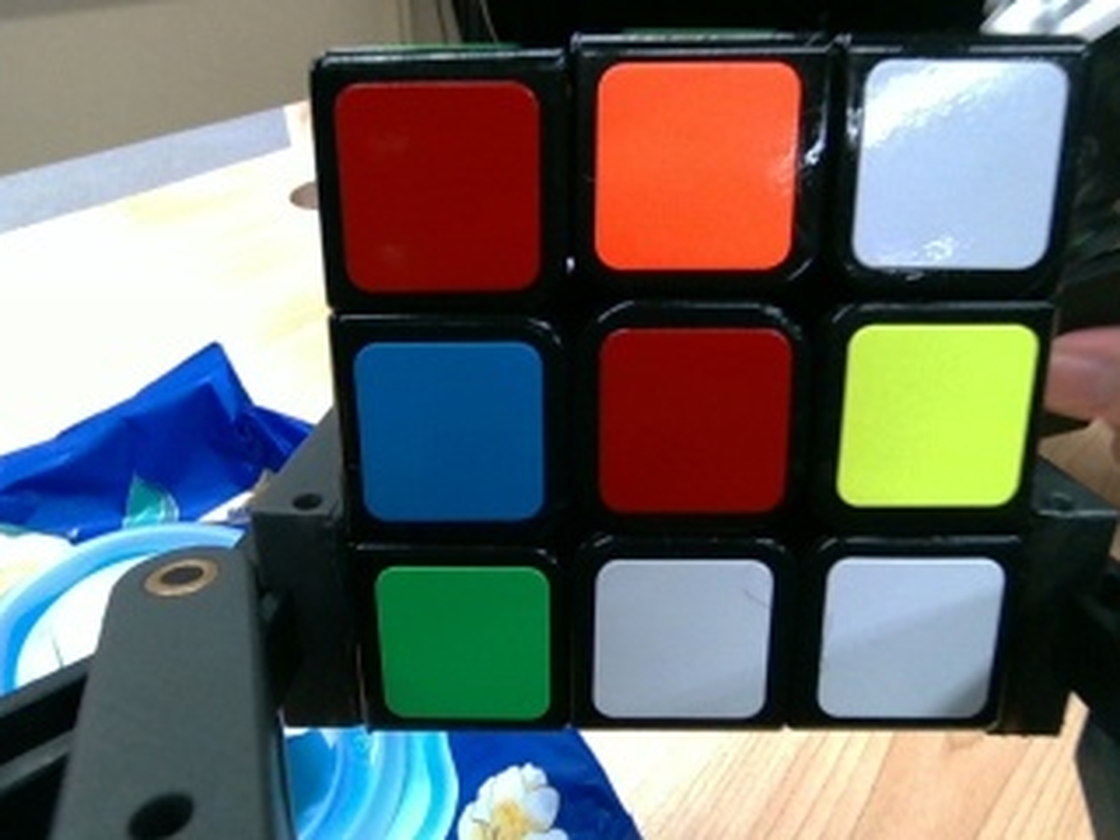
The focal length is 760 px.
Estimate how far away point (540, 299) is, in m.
0.067
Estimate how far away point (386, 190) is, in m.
0.065
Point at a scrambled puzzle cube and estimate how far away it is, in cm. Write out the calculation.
Location: (687, 376)
Edges: (334, 381), (1041, 381)
Size in pixels = 1041 − 334 = 707 px
Physical size ≈ 6.4 cm
Depth = focal length × physical size ÷ size in pixels = 760 × 6.4 ÷ 707 = 6.9 cm
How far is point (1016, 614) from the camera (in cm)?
7.3
